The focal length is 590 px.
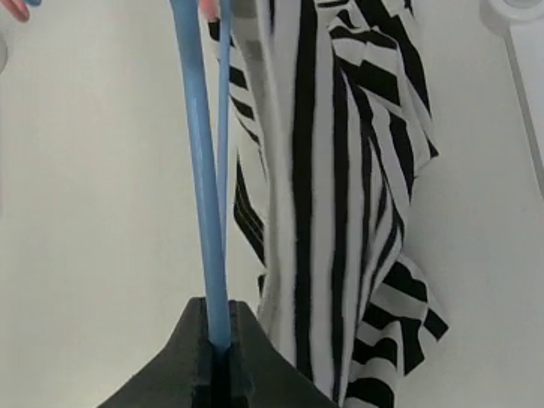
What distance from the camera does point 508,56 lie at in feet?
1.732

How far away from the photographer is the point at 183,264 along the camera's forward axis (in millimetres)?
513

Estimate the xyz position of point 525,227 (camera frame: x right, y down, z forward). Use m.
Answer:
(0.203, 0.019, 0.488)

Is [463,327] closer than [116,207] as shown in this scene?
Yes

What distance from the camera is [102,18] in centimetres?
59.2

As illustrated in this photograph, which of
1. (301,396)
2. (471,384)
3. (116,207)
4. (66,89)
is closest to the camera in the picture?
(301,396)

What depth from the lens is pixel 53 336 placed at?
1.667 feet

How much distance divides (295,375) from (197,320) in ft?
0.118

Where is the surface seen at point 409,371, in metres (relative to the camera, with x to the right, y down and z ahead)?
(0.107, 0.131, 0.462)

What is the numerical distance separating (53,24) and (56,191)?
0.182 meters

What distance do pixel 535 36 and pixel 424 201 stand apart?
16.4 cm

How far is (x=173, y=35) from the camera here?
0.577 m

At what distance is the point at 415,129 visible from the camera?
505mm

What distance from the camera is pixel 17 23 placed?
0.605 m

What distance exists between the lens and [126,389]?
0.282 ft

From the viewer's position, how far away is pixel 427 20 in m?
0.548

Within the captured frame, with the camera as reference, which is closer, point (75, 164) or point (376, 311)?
point (376, 311)

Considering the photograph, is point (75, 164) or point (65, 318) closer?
point (65, 318)

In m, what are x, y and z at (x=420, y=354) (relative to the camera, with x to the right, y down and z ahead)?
(0.116, 0.119, 0.464)

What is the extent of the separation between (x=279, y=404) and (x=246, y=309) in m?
0.054

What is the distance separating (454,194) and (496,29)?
0.152m

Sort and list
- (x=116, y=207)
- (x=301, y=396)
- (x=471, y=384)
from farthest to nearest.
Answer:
(x=116, y=207), (x=471, y=384), (x=301, y=396)

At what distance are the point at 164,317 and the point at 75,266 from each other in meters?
0.098
